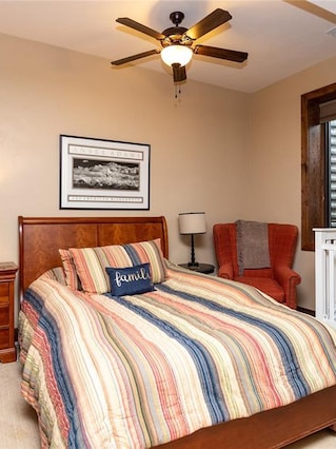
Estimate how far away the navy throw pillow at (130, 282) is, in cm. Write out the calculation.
Opposite edges: (109, 282), (151, 277)
True span: about 34.0 cm
Span in pixels = sqrt((151 - 109)^2 + (282 - 277)^2) = 42 px
Focal length: about 350 px
Depth = focal length * true span / span in pixels = 350 * 34.0 / 42 = 283.3 cm
